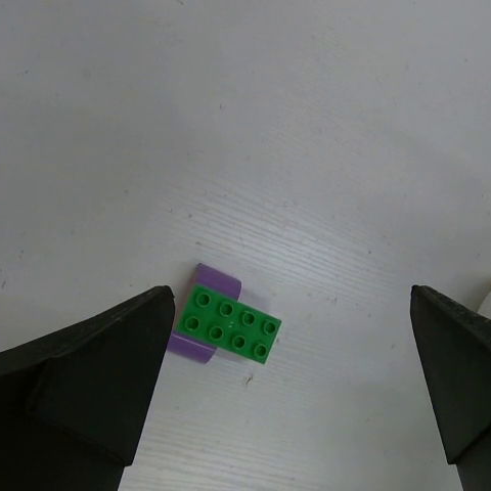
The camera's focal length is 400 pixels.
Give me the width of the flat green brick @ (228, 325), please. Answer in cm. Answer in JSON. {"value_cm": 3.0}
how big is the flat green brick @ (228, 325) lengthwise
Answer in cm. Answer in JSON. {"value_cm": 6.2}
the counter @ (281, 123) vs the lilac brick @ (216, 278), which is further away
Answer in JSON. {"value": "counter"}
